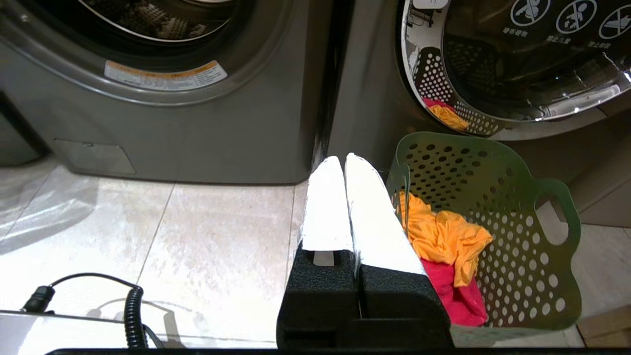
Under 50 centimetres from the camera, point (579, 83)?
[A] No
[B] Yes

A

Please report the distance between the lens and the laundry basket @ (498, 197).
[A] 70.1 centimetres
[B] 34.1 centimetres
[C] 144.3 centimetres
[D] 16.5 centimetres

A

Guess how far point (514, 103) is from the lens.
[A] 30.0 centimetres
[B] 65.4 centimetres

B

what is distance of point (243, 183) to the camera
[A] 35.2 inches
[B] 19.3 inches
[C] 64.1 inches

A

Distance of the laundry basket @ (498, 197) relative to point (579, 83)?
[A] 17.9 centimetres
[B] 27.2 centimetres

B

